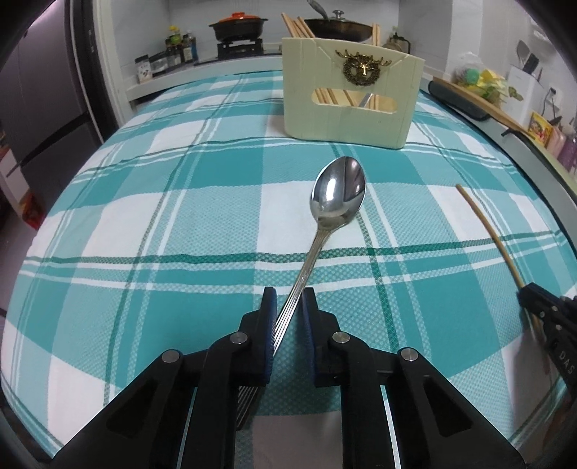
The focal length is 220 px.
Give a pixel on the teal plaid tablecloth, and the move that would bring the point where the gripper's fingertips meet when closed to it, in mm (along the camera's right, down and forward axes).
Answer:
(180,223), offset (-83, -47, 32)

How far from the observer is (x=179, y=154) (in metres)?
0.233

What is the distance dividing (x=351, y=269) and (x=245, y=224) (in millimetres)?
80

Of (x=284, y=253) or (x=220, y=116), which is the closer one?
(x=284, y=253)

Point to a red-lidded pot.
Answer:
(238,25)

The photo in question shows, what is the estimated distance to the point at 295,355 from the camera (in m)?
0.103

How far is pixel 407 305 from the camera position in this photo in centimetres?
11.7

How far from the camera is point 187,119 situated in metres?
0.312

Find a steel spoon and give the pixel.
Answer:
(339, 194)

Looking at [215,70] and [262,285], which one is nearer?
[262,285]

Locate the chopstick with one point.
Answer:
[495, 237]

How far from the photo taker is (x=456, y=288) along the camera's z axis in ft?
0.396

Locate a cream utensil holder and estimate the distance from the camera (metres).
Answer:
[346, 122], 0.217 metres

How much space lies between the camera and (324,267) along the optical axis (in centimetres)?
13.6

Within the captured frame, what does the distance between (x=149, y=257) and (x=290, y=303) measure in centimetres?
10.8

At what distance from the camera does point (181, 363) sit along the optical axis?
0.061m

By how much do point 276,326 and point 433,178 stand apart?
0.726 ft

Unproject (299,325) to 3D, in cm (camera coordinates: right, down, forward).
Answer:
(0.7, 4.6, 11.4)

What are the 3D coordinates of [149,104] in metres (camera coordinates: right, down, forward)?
(-0.387, -0.381, 0.454)

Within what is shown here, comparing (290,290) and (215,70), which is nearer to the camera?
(290,290)

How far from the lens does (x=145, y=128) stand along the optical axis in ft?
1.028

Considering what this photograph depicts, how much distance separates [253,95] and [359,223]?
0.369 meters
